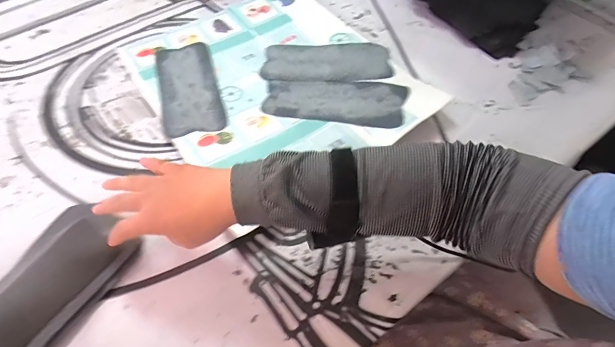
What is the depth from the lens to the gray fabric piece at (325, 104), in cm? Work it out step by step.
Edge pixels: (262, 102), (403, 116)
Real size across the line of sight ≈ 23.5 cm
Size in the image = sqrt((403 - 262)^2 + (116 - 102)^2) = 142 px
Focal length ≈ 340 px
Distance from the camera = focal length * real size / size in the image = 340 * 23.5 / 142 = 56.3 cm
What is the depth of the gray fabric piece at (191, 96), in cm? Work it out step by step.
Edge pixels: (193, 43), (208, 132)
Real size across the line of sight ≈ 15.6 cm
Size in the image = sqrt((208 - 193)^2 + (132 - 43)^2) = 90 px
Distance from the camera = focal length * real size / size in the image = 340 * 15.6 / 90 = 58.9 cm
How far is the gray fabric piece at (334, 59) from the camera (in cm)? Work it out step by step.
Edge pixels: (260, 69), (391, 66)
Real size across the line of sight ≈ 24.1 cm
Size in the image = sqrt((391 - 260)^2 + (69 - 66)^2) = 131 px
Distance from the camera = focal length * real size / size in the image = 340 * 24.1 / 131 = 62.5 cm
